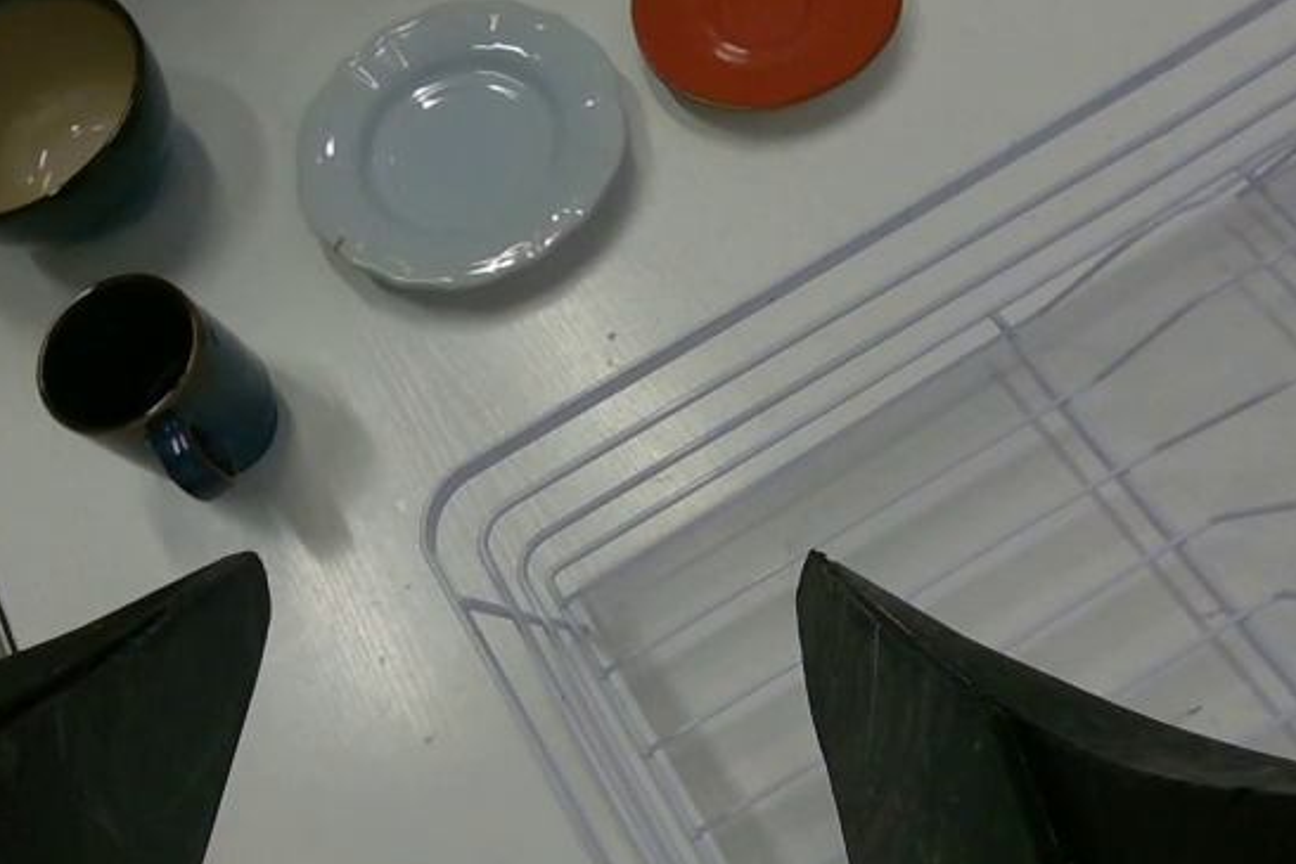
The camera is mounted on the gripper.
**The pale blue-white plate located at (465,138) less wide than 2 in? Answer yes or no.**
No.

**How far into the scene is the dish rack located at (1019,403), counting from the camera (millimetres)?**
354 mm.

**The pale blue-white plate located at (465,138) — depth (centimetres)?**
42.4 cm.

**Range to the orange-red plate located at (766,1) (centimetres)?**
41.7 cm.

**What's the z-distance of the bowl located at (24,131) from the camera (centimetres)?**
44.3 cm.

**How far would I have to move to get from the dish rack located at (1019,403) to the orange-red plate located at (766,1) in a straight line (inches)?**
8.4 in.

